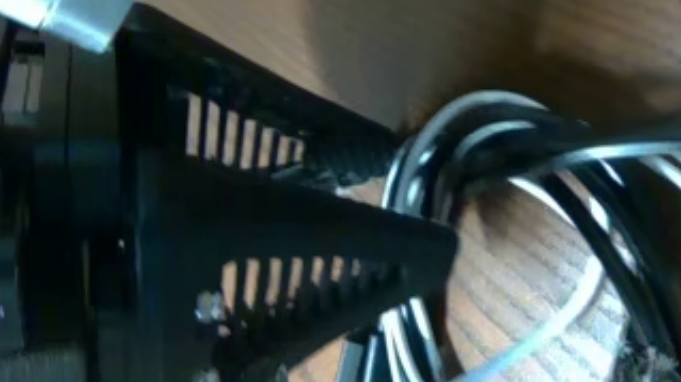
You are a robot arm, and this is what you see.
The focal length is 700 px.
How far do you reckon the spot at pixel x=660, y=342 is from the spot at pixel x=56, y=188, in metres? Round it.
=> ~0.12 metres
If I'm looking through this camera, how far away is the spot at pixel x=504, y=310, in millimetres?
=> ~175 millimetres
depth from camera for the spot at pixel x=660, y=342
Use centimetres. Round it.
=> ~13 centimetres
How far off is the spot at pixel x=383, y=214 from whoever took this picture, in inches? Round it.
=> ~6 inches
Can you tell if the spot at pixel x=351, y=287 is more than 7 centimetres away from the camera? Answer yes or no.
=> yes
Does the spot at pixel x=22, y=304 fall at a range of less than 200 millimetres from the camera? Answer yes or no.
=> yes
